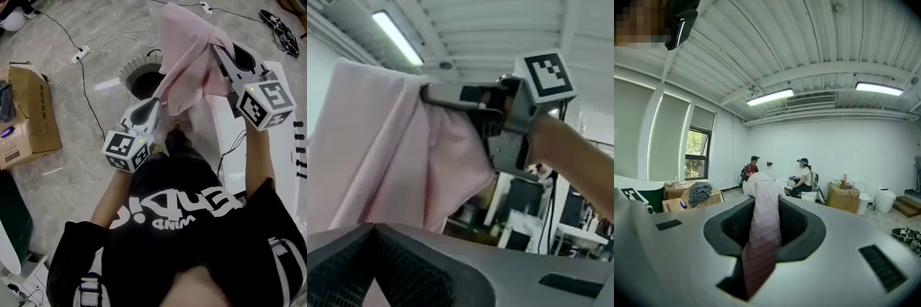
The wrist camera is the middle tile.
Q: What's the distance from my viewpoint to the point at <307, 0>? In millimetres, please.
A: about 1333 millimetres
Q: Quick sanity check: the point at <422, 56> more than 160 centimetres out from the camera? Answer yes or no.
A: yes
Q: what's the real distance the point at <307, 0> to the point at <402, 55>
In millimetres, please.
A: about 1943 millimetres
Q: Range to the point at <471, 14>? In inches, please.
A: about 80.6 inches
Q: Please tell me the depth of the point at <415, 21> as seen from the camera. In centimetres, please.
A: about 202.6 centimetres
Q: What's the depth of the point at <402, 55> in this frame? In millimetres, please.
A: about 3147 millimetres
